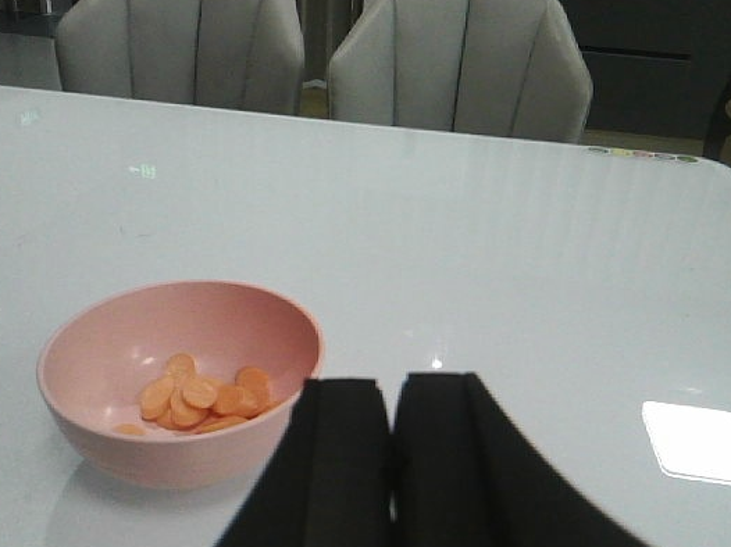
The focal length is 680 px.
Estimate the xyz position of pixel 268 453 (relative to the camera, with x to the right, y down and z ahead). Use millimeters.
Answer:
(-45, 83, 323)

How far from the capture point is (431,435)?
0.304 ft

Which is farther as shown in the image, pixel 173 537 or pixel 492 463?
pixel 173 537

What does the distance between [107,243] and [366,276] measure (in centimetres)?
21.1

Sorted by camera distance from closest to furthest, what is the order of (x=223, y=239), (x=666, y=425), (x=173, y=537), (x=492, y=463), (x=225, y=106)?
(x=492, y=463)
(x=173, y=537)
(x=666, y=425)
(x=223, y=239)
(x=225, y=106)

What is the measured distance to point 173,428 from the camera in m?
0.362

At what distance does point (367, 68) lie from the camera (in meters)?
1.240

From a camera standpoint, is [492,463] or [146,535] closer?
[492,463]

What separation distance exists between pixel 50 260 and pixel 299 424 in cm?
48.8

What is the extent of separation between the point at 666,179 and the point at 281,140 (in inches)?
17.86

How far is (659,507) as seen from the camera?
0.350 metres

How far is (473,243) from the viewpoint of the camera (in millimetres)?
603

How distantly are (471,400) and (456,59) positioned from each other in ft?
4.159

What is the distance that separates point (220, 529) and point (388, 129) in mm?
655

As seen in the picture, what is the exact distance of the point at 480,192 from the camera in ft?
2.351

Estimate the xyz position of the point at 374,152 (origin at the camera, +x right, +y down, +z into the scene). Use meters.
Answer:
(0.011, -0.145, 0.808)

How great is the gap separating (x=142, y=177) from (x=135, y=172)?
0.051 feet

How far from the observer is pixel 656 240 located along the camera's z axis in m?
0.637

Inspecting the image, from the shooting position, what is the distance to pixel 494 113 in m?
1.275

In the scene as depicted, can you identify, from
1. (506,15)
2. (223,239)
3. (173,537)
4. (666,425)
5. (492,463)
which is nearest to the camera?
(492,463)

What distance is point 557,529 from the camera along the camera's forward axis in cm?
7.5

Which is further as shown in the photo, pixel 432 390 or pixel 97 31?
pixel 97 31

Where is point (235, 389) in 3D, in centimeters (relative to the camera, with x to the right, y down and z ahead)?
(-7.0, 6.2, 37.5)
